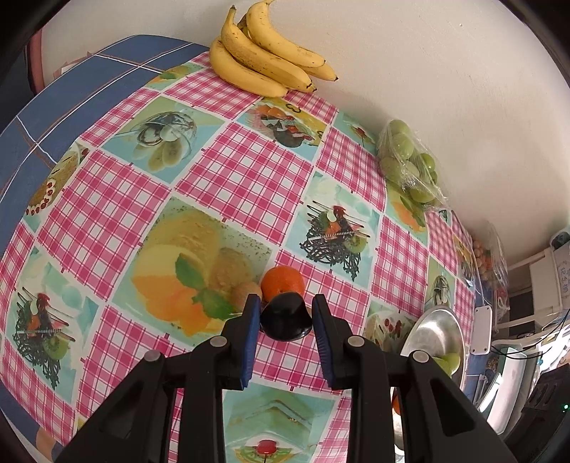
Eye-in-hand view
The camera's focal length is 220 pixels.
The distance between the lens and the point at (144, 116) is 0.201m.
Of the pair the point at (404, 142) and the point at (287, 62), the one farther out is the point at (404, 142).
Ranking the point at (435, 261) and the point at (280, 225) by depth, the farther comes out as the point at (435, 261).
